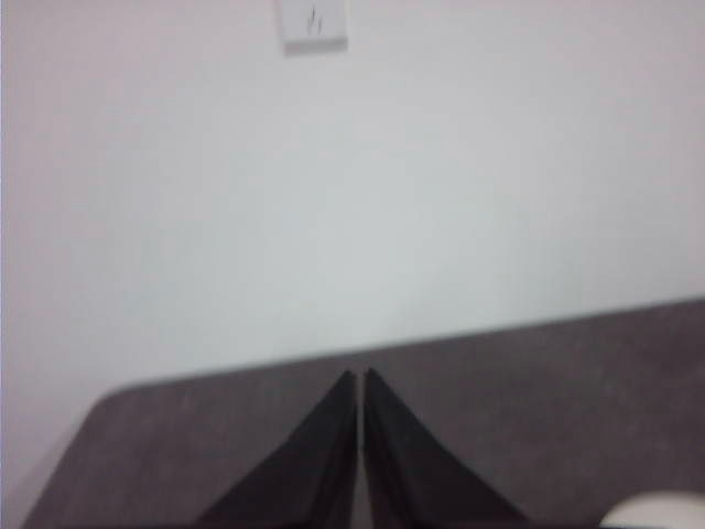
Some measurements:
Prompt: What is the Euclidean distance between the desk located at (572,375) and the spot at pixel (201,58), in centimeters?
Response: approximately 65.9 centimeters

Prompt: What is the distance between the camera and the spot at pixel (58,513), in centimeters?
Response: approximately 52.6 centimeters

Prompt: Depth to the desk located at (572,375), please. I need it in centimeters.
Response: approximately 69.9 centimeters

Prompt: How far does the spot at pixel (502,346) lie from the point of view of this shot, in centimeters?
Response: approximately 78.6 centimeters

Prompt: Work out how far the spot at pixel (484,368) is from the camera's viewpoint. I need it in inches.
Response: approximately 28.7 inches

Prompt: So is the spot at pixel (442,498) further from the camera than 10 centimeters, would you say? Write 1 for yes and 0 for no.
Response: 0

